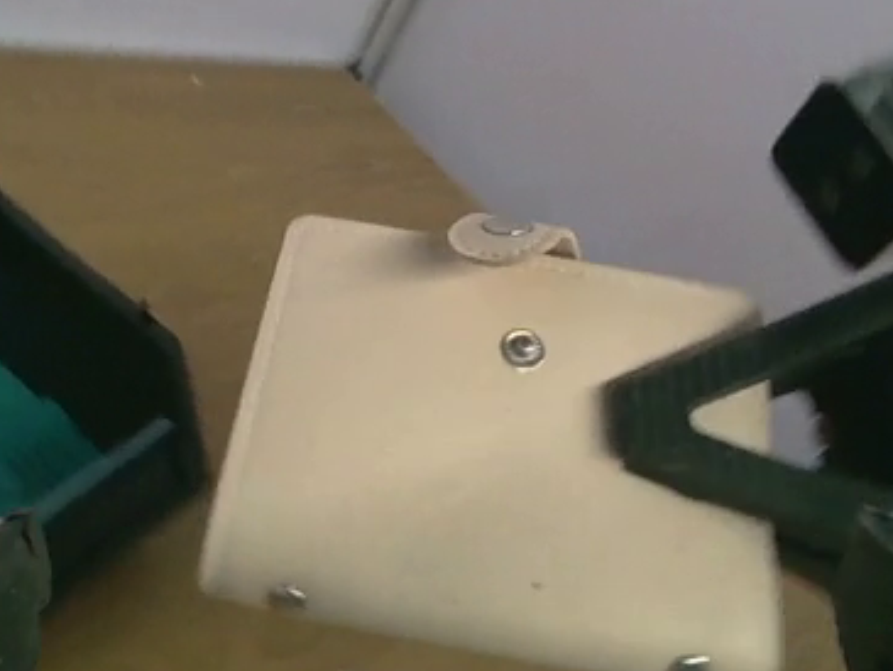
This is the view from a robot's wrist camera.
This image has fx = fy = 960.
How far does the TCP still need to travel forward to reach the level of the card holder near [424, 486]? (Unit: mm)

70

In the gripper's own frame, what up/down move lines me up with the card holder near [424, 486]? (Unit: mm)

down 47

